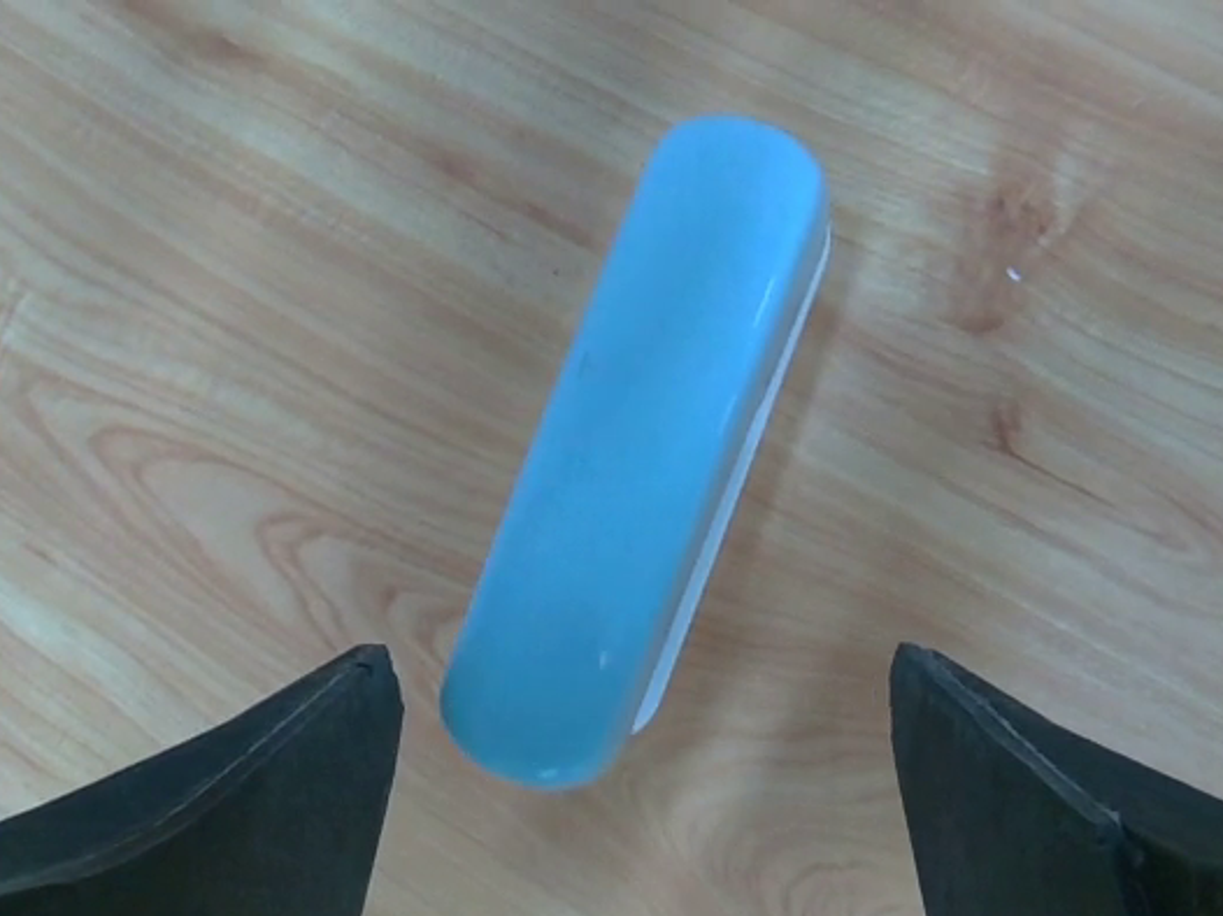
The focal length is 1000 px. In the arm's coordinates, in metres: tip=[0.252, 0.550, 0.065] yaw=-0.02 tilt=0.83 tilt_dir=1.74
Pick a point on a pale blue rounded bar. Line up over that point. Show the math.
Pale blue rounded bar: pixel (670, 377)
Where the gripper would land: (603, 673)
Error right in the image ≈ 0.011 m
Error up in the image ≈ 0.043 m
Image right, in the arm's axes = (cos(yaw), sin(yaw)) = (cos(-0.02), sin(-0.02)) = (1.000, -0.020)
Image up, in the arm's axes = (-sin(yaw), cos(yaw)) = (0.020, 1.000)
Move = error right × image right + error up × image up = 0.011 × (1.000, -0.020) + 0.043 × (0.020, 1.000) = (0.012, 0.043) m
Target = tip + move = (0.252, 0.550) + (0.012, 0.043) = (0.264, 0.593) m
Length of the move = √(0.012² + 0.043²) = 0.045 m
Lined up before moving (within 0.02 m)? 0.045 ≥ 0.02, so no
